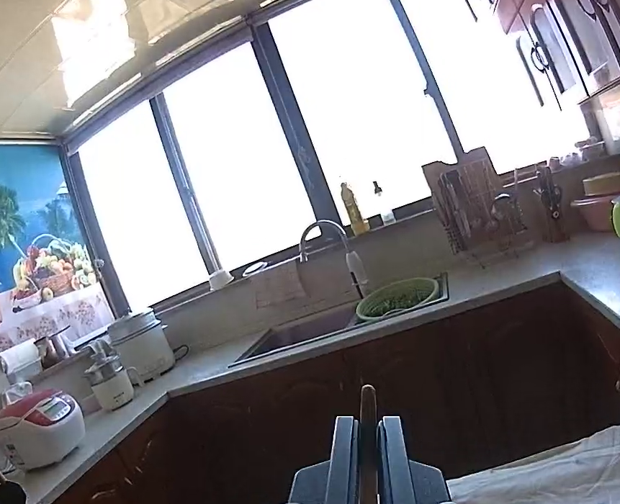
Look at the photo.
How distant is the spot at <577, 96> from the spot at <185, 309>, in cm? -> 194.1cm.
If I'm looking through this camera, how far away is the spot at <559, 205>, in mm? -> 1450mm.
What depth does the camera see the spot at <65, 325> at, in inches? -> 79.0in.
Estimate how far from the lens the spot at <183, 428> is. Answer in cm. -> 156.7cm.
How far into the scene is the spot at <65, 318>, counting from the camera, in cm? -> 203.4cm.
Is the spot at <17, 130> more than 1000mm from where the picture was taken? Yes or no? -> Yes.
